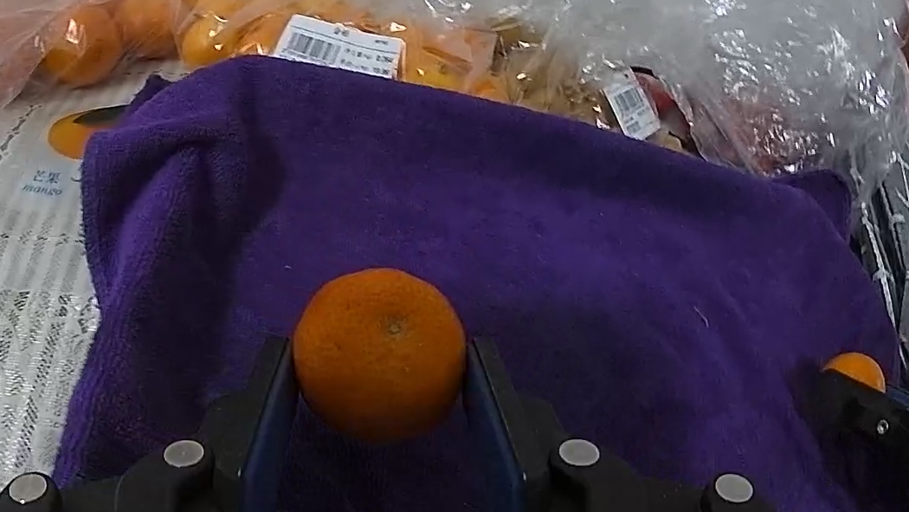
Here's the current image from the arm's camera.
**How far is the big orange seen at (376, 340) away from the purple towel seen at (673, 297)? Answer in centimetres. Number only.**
15.7

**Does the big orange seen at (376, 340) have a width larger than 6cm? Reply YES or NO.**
NO

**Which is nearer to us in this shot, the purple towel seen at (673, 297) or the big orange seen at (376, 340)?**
big orange

